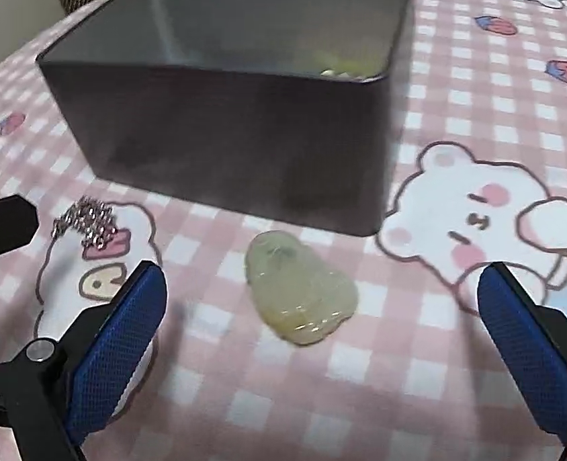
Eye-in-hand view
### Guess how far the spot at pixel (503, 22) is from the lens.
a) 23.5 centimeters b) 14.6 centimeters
a

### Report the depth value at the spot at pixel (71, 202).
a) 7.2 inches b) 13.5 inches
a

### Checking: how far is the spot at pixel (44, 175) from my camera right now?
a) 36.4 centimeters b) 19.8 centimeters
b

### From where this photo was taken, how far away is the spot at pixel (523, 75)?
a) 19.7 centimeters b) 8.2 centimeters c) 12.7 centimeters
a

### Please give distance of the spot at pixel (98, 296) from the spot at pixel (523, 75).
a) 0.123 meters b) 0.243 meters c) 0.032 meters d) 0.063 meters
b

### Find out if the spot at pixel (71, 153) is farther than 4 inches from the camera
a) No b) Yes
b

